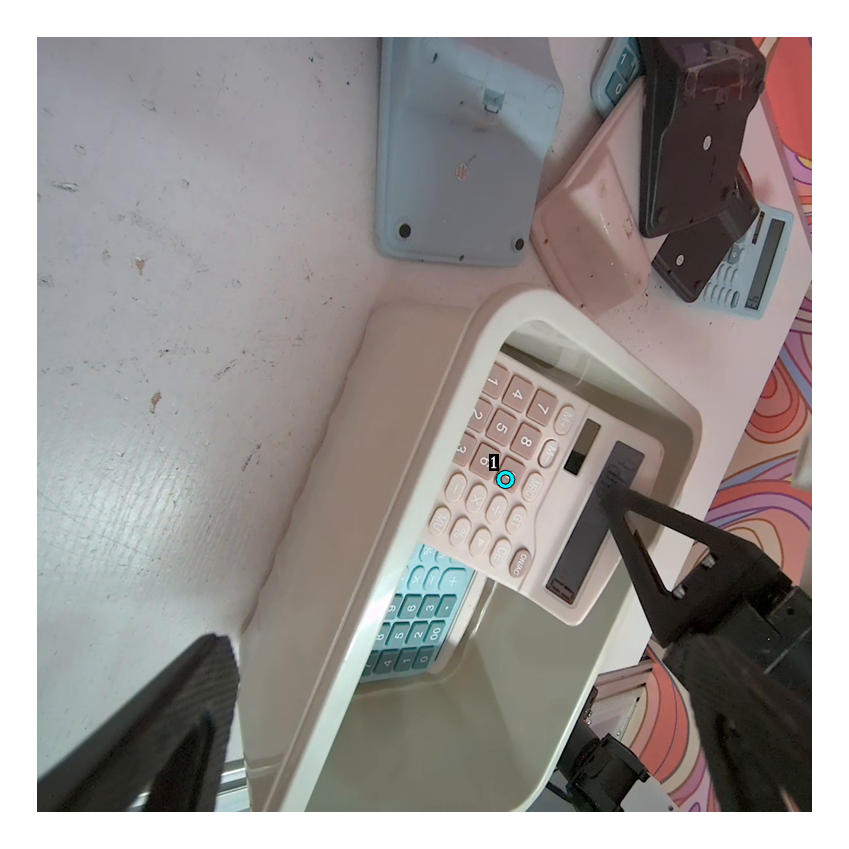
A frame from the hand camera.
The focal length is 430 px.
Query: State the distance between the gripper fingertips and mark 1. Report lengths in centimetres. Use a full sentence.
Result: Measured from the fingertips, mark 1 is 16.4 centimeters away.
